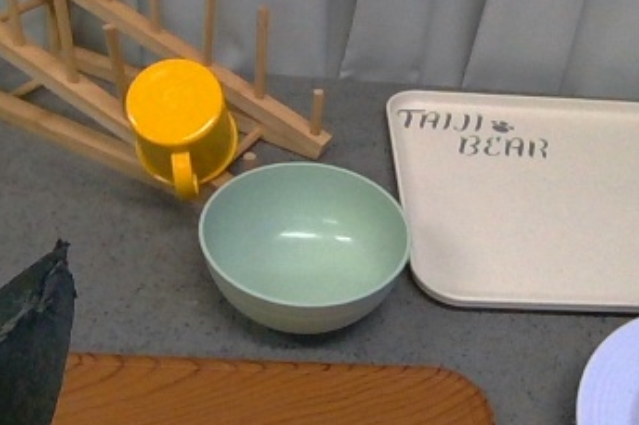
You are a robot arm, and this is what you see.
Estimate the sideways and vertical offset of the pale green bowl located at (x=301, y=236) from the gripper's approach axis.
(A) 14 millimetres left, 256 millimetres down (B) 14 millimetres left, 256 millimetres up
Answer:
(A) 14 millimetres left, 256 millimetres down
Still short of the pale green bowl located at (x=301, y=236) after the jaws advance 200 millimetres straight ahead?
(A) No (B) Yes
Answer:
(B) Yes
